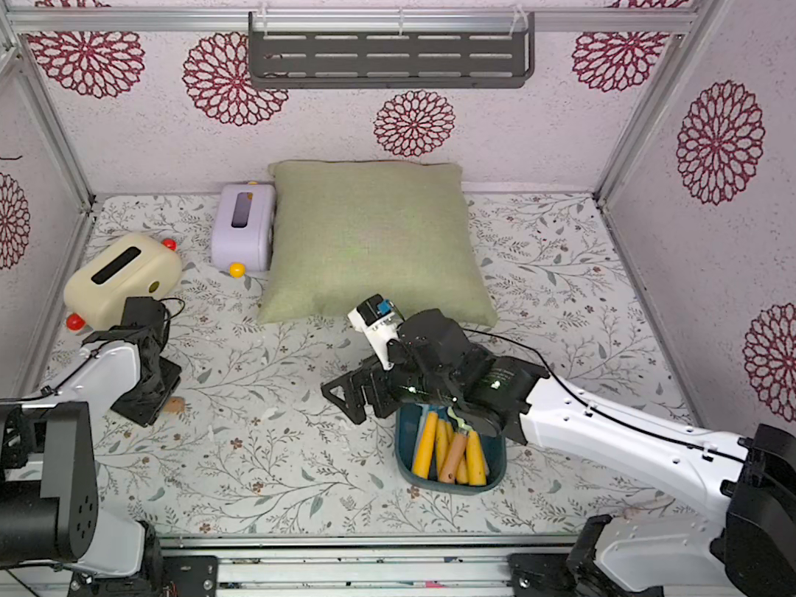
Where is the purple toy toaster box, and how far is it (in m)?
(245, 218), 1.067 m
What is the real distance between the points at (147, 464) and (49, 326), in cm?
38.0
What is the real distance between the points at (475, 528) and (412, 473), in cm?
12.0
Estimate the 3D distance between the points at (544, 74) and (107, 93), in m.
0.85
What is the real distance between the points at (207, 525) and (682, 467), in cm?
62.9
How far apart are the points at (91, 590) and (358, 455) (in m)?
0.41
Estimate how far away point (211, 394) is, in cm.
93.9
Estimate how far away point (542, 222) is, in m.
1.20
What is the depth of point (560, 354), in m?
0.99
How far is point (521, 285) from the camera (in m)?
1.09
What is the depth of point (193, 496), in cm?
83.5
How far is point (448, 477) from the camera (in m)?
0.80
